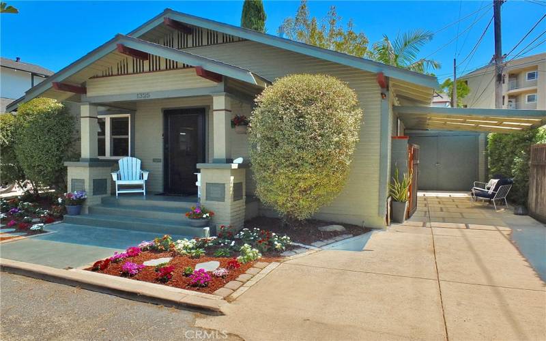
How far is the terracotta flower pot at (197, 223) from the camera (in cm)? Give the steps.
Endpoints: (188, 220), (209, 220)
Actual size: about 39.8 cm
Apparent size = 209 - 188 = 21 px
Focal length: about 340 px
Depth = focal length * actual size / apparent size = 340 * 39.8 / 21 = 644.4 cm
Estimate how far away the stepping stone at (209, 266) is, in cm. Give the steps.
Endpoints: (195, 266), (219, 266)
Actual size: about 34.0 cm
Apparent size = 219 - 195 = 24 px
Depth = focal length * actual size / apparent size = 340 * 34.0 / 24 = 481.7 cm
